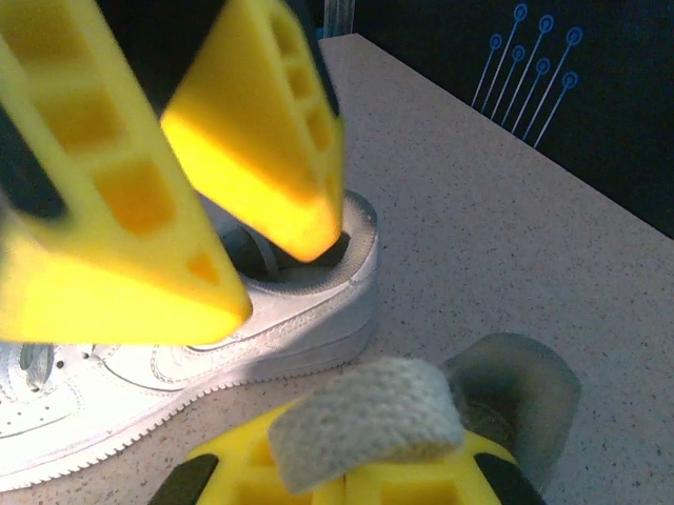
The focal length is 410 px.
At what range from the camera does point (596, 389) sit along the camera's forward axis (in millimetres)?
299

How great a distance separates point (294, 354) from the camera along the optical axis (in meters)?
0.258

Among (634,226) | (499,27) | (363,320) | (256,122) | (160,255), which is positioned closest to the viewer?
(160,255)

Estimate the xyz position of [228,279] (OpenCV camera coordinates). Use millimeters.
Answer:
(-19, 4, 71)

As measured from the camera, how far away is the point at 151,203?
6.3 cm

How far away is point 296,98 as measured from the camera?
103 millimetres

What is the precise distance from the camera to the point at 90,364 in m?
0.207

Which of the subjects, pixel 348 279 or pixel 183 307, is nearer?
pixel 183 307

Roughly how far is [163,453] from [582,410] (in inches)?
11.08

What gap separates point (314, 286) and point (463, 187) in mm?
281

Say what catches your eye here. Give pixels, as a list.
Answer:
- white lace (363, 422)

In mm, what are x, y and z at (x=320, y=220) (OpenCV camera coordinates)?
(-4, -9, 104)

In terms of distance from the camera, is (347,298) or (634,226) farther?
(634,226)

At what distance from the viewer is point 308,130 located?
99 mm

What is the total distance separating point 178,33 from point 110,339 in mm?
74

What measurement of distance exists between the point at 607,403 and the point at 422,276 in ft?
0.533

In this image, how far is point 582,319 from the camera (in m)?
0.340

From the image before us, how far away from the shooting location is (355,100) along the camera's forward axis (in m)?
0.553
